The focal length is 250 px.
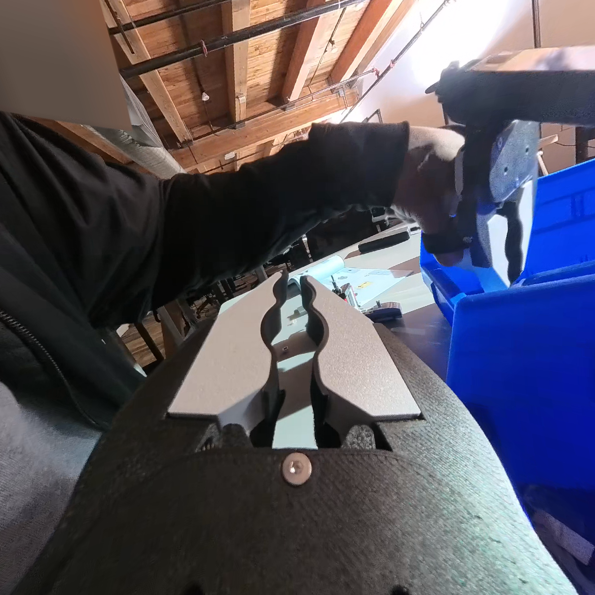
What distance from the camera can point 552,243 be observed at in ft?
0.868

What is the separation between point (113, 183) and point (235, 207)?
12.0cm

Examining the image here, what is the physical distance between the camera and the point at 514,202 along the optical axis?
0.206 m

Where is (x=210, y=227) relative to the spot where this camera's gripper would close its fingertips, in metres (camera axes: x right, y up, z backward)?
(-0.092, 0.060, -0.114)

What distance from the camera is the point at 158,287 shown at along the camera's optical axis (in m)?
0.296

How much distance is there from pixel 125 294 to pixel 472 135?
13.46 inches

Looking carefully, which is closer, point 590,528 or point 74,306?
point 590,528

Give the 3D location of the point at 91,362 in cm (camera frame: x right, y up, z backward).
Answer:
(-17.6, -5.6, -21.4)

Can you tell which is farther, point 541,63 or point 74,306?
point 74,306

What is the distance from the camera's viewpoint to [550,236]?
264 millimetres

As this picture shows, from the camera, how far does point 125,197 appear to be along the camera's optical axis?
25.1 centimetres

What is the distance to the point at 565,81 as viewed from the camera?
0.128 metres

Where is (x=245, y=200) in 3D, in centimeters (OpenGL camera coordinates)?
(-5.3, 9.9, -25.6)

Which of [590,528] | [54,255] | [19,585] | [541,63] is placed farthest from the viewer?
[54,255]

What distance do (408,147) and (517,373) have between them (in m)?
0.181

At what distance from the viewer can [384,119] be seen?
4907 millimetres

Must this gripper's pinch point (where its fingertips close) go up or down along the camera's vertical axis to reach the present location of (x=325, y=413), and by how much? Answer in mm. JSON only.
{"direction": "down", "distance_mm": 49}

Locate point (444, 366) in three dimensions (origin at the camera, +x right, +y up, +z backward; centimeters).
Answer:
(12.7, -6.0, -21.5)

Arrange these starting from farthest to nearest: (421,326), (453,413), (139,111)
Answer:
(139,111)
(421,326)
(453,413)

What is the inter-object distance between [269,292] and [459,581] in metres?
0.096

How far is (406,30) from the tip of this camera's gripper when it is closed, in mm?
5934

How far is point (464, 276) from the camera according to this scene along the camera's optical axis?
0.304m

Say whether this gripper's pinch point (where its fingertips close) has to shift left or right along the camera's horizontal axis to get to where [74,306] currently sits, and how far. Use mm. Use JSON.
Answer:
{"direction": "left", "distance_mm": 196}

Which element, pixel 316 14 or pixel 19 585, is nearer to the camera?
pixel 19 585

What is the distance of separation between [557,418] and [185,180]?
0.344 meters

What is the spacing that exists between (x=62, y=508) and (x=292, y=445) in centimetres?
15.0

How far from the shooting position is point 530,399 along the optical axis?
11.1 centimetres
